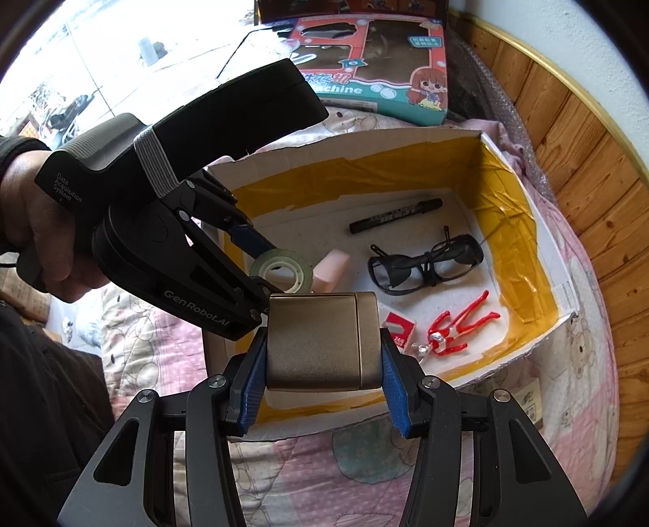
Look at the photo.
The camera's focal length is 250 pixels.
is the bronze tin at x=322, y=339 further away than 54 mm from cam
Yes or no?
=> yes
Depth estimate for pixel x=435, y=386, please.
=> 71 mm
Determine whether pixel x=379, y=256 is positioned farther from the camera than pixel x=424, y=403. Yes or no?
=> yes
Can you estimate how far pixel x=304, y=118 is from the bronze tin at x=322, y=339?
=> 88 mm
